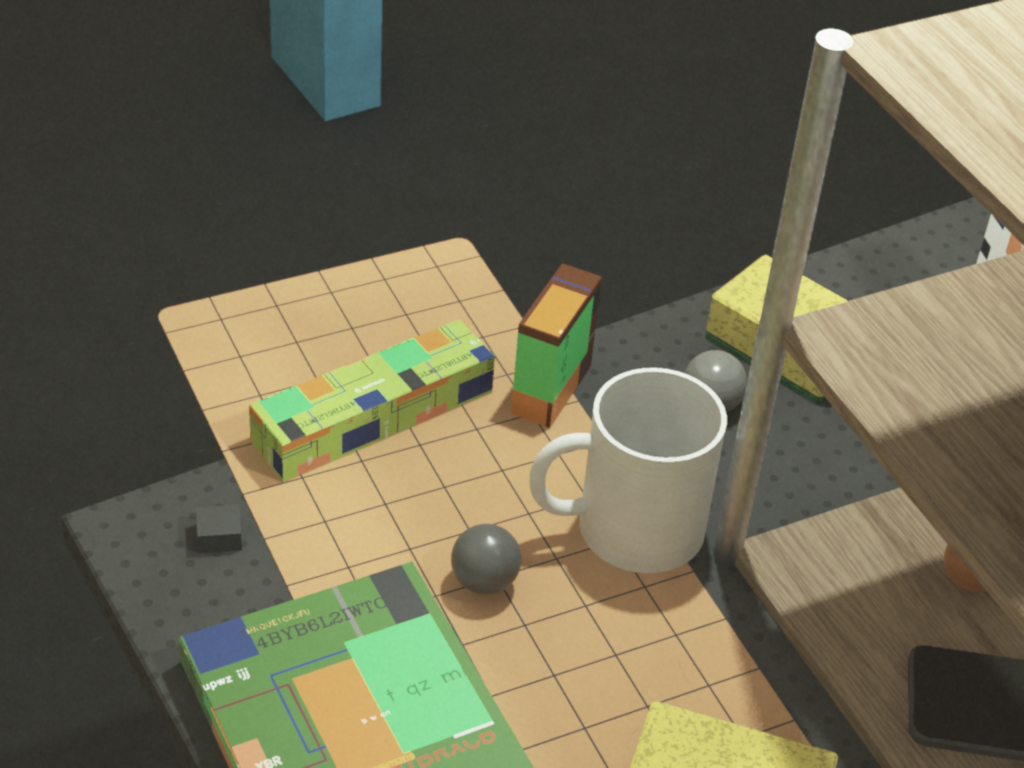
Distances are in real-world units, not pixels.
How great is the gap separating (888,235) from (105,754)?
0.93 meters

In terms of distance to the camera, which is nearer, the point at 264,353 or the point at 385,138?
the point at 264,353

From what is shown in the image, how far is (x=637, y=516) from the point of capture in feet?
3.79

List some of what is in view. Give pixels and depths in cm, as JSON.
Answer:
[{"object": "mug", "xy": [637, 489], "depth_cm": 113.9}]

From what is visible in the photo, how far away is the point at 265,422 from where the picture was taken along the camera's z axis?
1.21m

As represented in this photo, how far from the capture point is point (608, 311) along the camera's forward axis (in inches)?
94.12

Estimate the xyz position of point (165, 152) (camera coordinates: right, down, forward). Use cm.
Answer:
(-46.3, -30.9, 257.0)

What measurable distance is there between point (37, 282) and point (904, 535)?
1.44m

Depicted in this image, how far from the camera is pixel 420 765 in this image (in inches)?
41.24

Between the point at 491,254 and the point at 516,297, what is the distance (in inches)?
3.45

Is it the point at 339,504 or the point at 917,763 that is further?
the point at 339,504

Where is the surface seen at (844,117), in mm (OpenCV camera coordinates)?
(471, -378, 2726)

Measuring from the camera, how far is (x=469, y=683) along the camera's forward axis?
109.0 cm

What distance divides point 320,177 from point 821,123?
1.64 meters

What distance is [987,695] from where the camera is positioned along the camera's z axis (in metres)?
1.11

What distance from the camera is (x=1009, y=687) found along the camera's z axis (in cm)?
111.9

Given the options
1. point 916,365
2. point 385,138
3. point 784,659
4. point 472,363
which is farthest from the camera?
point 385,138

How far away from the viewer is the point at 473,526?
115.7 centimetres
